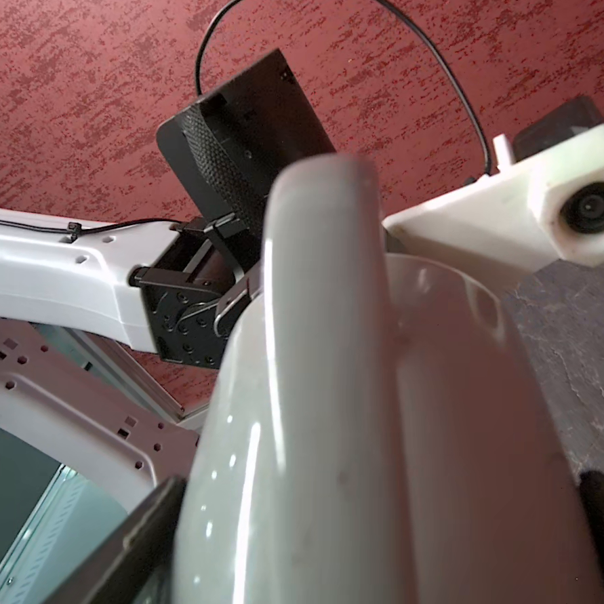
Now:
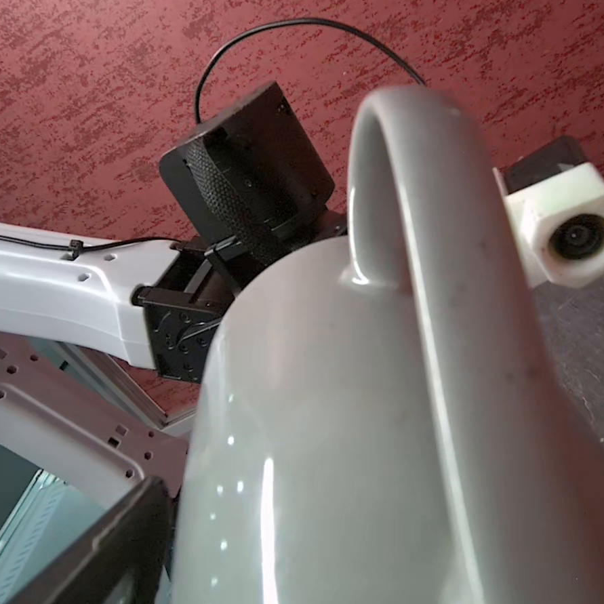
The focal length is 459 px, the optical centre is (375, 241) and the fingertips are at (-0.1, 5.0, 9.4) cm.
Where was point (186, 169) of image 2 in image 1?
[182, 138]
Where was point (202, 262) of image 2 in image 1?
[203, 241]
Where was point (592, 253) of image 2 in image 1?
out of view
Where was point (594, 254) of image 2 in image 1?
out of view
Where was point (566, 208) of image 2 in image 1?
[579, 175]
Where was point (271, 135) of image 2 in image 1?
[273, 104]
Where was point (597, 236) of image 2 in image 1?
out of view
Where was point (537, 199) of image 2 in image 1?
[546, 167]
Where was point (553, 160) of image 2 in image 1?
[565, 124]
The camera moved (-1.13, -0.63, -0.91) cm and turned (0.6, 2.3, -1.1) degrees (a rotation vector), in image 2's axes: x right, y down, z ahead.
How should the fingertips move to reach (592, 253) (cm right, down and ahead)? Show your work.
Match in image 1: out of view, so can't triangulate
Depth ≈ 16.4 cm
Right of the camera = (x − centre x) × depth ÷ focal length = (592 − 375) × 16.4 ÷ 459 = 7.8 cm
Down from the camera = (y − centre y) × depth ÷ focal length = (253 − 241) × 16.4 ÷ 459 = 0.4 cm
Offset = (right, down, depth) − fingertips = (7.8, 0.4, 16.4) − (-0.1, 5.0, 9.4) = (7.9, -4.6, 7.0) cm
Would the fingertips close on that exact spot? no
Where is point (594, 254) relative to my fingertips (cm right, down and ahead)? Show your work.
Match in image 1: out of view, so can't triangulate
Depth ≈ 16.4 cm
Right of the camera = (x − centre x) × depth ÷ focal length = (594 − 375) × 16.4 ÷ 459 = 7.8 cm
Down from the camera = (y − centre y) × depth ÷ focal length = (254 − 241) × 16.4 ÷ 459 = 0.5 cm
Offset = (right, down, depth) − fingertips = (7.8, 0.5, 16.4) − (-0.1, 5.0, 9.4) = (7.9, -4.5, 7.0) cm
Would the fingertips close on that exact spot? no
